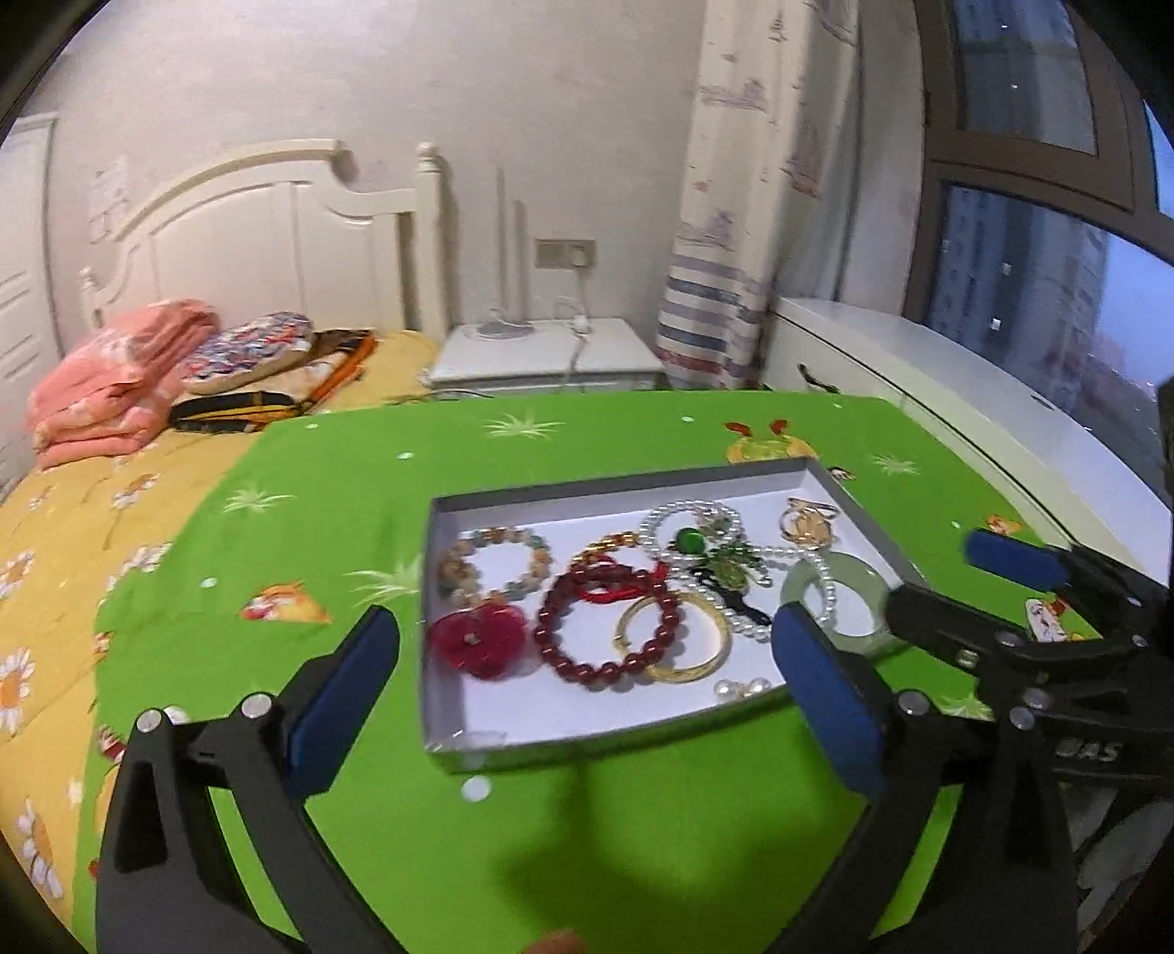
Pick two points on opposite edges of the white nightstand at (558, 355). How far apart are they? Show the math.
True size ≈ 51.9 cm
Edge pixels: (436, 361), (651, 352)
Apparent size = √((651 - 436)² + (361 - 352)²) = 215 px
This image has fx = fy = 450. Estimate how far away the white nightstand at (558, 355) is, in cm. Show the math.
Distance = focal length × true size / apparent size = 450 × 51.9 / 215 = 108.6 cm
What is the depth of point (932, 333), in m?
0.760
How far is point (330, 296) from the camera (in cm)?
111.1
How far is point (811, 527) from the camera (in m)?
0.292
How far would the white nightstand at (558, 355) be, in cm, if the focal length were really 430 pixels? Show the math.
Distance = focal length × true size / apparent size = 430 × 51.9 / 215 = 103.8 cm
